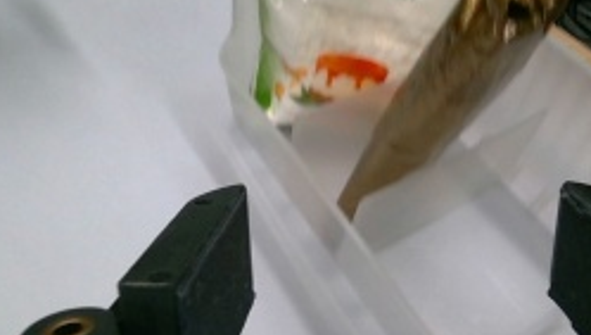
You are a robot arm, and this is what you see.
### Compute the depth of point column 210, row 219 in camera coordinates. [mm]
87

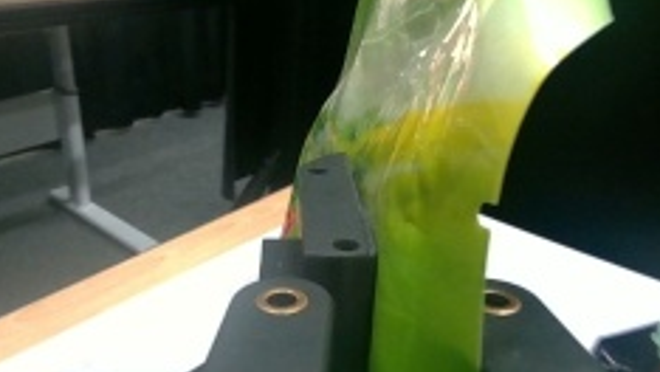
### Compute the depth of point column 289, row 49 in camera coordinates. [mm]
1451

